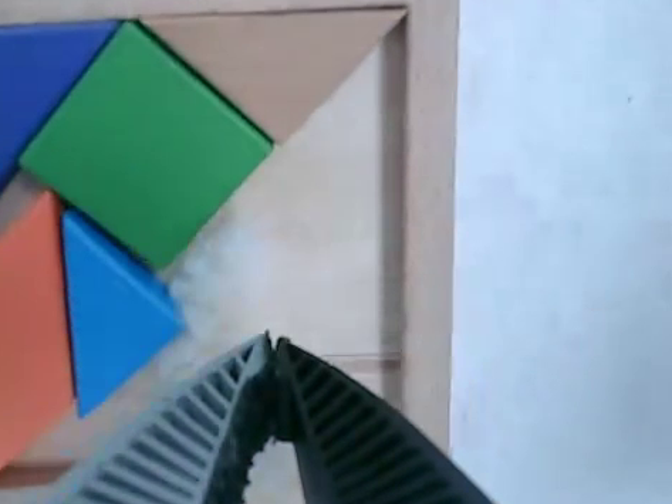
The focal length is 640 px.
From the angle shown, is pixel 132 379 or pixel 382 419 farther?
pixel 132 379

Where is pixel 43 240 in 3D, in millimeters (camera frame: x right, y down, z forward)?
(-59, -2, 126)

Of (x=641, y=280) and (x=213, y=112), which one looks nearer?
(x=213, y=112)

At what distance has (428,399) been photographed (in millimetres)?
150

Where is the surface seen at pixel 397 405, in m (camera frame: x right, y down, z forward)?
(0.014, 0.035, 0.150)

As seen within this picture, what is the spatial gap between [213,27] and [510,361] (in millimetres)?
95

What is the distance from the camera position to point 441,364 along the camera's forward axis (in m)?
0.15

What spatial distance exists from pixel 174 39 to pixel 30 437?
3.76 inches

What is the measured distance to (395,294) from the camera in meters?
0.14

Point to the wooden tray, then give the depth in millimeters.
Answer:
(431, 186), 130 millimeters

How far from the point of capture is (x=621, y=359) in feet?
0.49

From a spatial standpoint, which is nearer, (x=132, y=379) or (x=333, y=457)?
(x=333, y=457)

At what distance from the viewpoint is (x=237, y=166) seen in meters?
0.12

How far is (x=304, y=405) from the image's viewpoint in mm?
110

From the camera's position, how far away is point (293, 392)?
0.370ft

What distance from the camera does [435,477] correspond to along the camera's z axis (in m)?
0.10

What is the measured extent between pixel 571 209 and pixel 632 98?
0.02 meters

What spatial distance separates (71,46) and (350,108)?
2.05 inches
